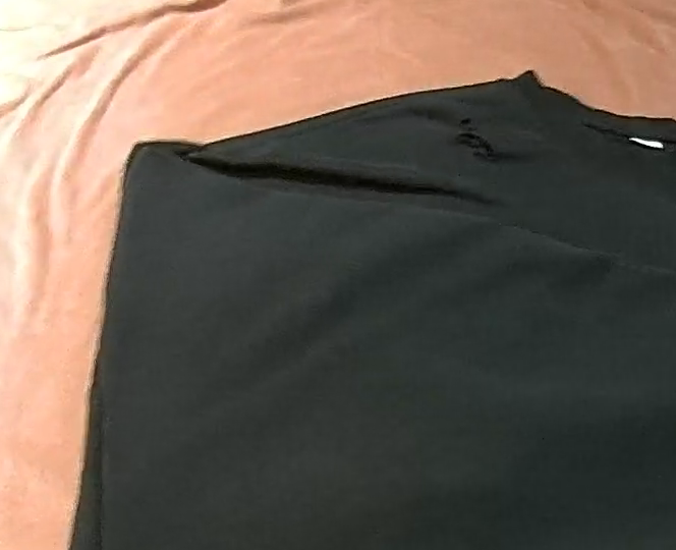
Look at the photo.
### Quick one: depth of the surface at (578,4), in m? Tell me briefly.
The camera sees the surface at (578,4) at a depth of 0.521m.

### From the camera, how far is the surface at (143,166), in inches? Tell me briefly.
The surface at (143,166) is at a depth of 12.4in.

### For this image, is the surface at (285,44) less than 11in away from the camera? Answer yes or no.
no

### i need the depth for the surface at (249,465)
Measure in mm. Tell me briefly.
The surface at (249,465) has a depth from the camera of 208mm.

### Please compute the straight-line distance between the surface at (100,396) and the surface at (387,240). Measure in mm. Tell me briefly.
Going straight from the surface at (100,396) to the surface at (387,240) covers 141mm.

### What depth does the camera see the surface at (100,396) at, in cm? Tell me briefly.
The surface at (100,396) lies at roughly 22.9cm from the camera.

